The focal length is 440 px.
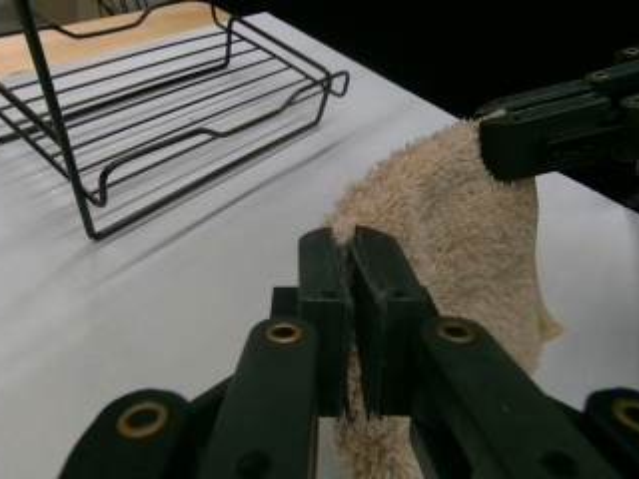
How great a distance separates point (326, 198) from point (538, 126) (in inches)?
6.22

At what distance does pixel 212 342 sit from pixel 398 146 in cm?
22.4

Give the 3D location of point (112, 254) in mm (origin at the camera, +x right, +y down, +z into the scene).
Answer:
(-110, 8, 225)

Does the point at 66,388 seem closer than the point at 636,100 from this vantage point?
No

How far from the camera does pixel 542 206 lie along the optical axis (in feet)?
1.104

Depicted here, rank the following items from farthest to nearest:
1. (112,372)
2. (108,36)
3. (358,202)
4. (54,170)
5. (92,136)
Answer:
1. (108,36)
2. (92,136)
3. (54,170)
4. (112,372)
5. (358,202)

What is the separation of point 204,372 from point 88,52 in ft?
1.106

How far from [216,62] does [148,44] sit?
6.4 centimetres

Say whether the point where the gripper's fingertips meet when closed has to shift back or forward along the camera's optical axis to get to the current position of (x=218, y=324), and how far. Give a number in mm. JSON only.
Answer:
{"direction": "forward", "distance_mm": 98}

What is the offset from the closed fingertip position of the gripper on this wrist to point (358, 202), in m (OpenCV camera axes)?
(0.007, -0.019, 0.016)

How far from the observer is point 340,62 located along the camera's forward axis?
1.421 feet

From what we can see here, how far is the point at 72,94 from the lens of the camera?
310 mm

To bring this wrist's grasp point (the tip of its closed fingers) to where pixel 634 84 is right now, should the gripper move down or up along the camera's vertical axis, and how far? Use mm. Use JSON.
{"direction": "up", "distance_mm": 64}

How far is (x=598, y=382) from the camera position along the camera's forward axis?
0.237 meters

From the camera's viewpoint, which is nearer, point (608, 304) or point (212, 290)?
point (212, 290)

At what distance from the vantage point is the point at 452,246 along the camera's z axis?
155 mm

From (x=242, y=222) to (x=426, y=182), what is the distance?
0.468ft

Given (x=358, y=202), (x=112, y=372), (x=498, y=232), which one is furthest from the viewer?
(x=112, y=372)

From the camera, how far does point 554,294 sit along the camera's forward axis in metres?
0.274

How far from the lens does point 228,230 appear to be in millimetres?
254

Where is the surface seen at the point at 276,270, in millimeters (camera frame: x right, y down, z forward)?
(-24, 17, 241)

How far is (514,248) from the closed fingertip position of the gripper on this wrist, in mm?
88

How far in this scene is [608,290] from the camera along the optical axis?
0.288m

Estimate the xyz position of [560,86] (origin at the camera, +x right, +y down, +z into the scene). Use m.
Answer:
(0.090, -0.058, 0.166)

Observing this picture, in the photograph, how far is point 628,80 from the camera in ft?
0.532

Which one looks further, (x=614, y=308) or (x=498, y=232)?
(x=614, y=308)

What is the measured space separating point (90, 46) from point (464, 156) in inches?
15.10
